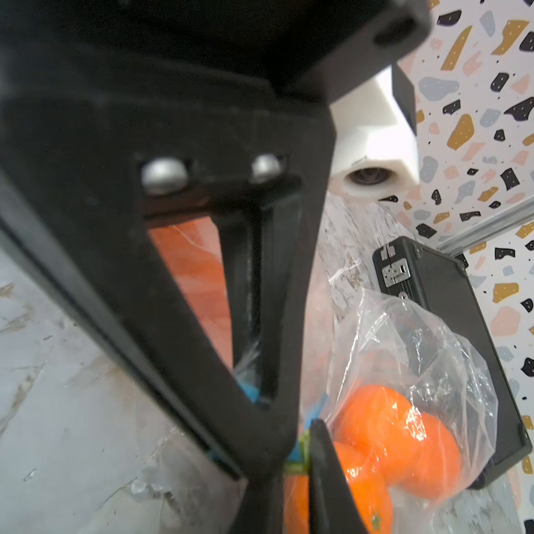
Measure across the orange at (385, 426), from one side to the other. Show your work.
Actual size ≈ 5.5 cm
Opposite edges: (363, 453), (408, 401)
Size in the image = sqrt((408 - 363)^2 + (453 - 401)^2) = 69 px
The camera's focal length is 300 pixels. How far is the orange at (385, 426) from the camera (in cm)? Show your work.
Distance = focal length * actual size / size in the image = 300 * 5.5 / 69 = 23.9 cm
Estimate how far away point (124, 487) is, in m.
0.183
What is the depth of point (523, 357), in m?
0.571
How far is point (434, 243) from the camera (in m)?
0.767
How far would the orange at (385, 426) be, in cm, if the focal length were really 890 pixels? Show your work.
Distance = focal length * actual size / size in the image = 890 * 5.5 / 69 = 70.9 cm
